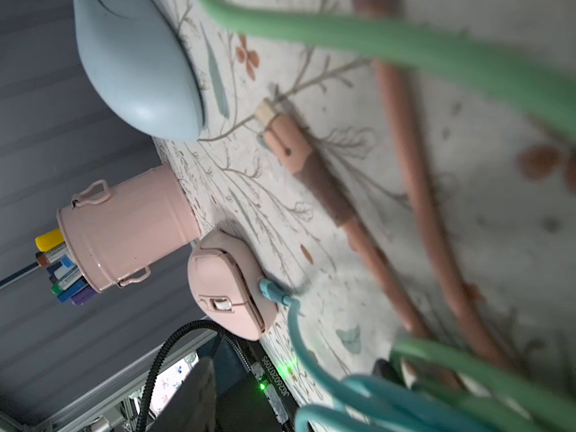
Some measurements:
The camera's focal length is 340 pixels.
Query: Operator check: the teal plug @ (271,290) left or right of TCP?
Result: left
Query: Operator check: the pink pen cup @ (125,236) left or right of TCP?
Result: left
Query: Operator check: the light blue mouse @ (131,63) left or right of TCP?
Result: left
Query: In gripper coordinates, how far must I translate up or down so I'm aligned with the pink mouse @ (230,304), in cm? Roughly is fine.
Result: down 6 cm
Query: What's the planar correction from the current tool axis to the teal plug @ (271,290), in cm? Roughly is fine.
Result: left 1 cm and down 4 cm
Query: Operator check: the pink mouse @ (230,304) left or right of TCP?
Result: left
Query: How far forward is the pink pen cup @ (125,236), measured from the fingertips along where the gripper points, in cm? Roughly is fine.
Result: 22 cm
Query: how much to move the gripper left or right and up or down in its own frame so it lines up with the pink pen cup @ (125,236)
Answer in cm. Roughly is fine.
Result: left 17 cm and down 10 cm
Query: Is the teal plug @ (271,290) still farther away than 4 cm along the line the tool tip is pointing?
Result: yes
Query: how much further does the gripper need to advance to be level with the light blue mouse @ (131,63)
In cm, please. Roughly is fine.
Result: 9 cm
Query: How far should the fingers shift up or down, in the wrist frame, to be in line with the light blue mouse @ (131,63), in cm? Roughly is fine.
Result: up 7 cm
